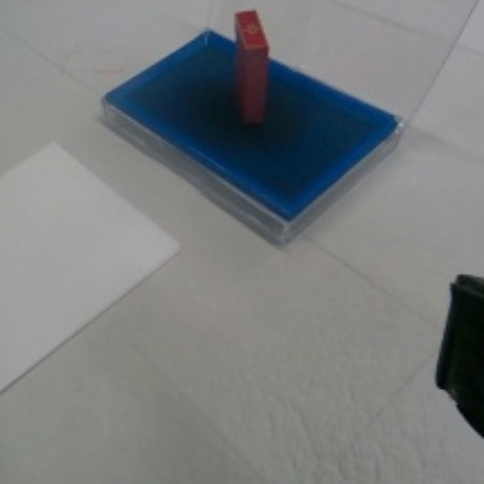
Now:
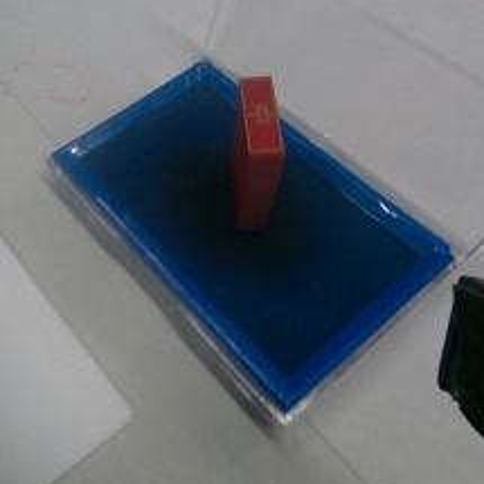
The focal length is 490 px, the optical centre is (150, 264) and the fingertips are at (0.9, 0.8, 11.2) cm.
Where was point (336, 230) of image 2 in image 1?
[312, 117]
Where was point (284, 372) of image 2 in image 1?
[286, 197]
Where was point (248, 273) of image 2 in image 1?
[253, 147]
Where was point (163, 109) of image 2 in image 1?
[182, 63]
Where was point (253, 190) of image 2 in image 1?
[251, 81]
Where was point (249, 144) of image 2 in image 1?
[245, 44]
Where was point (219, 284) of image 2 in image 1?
[234, 155]
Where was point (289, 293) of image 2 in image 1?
[283, 155]
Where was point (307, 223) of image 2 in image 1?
[291, 116]
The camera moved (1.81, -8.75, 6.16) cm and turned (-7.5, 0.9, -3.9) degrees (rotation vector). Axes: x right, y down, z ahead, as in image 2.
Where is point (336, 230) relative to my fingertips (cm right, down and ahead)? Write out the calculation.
Match in image 1: (312, 117)
Lens distortion: small
Corrected for the turn = (312, 117) rotated by (7.5, -0.9, 3.9) degrees = (323, 57)
Shift in y = 57 - 230 = -173 px
Pixels from centre = 57 - 264 = -207 px
Depth = (focal length * move down - pixels from centre * move ahead) / shift = (490 * (-8.75) - (-207) * 6.16) / (-173) = (-4287.5 - (-1275.12)) / (-173) = -3012.38 / (-173) = 17.4 cm
Right of the camera = (x - centre x) * depth / focal length = (336 - 150) * 17.4 / 490 = 6.6 cm
Down from the camera = (y - centre y) * depth / focal length = (230 - 264) * 17.4 / 490 = -1.2 cm
From the fingertips = (right, down, depth) - fingertips = (6.6, -1.2, 17.4) - (0.9, 0.8, 11.2) = (5.7, -2.0, 6.2) cm
If I closed now, would that point be between the fingertips? no
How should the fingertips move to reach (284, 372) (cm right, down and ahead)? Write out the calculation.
Match in image 1: (286, 197)
Lens distortion: small
Corrected for the turn = (286, 197) rotated by (7.5, -0.9, 3.9) degrees = (288, 140)
Shift in y = 140 - 372 = -232 px
Pixels from centre = 140 - 264 = -124 px
Depth = (focal length * move down - pixels from centre * move ahead) / shift = (490 * (-8.75) - (-124) * 6.16) / (-232) = (-4287.5 - (-763.84)) / (-232) = -3523.66 / (-232) = 15.2 cm
Right of the camera = (x - centre x) * depth / focal length = (284 - 150) * 15.2 / 490 = 4.2 cm
Down from the camera = (y - centre y) * depth / focal length = (372 - 264) * 15.2 / 490 = 3.4 cm
From the fingertips = (right, down, depth) - fingertips = (4.2, 3.4, 15.2) - (0.9, 0.8, 11.2) = (3.3, 2.6, 4.0) cm
If I closed now, would that point be between the fingertips? no
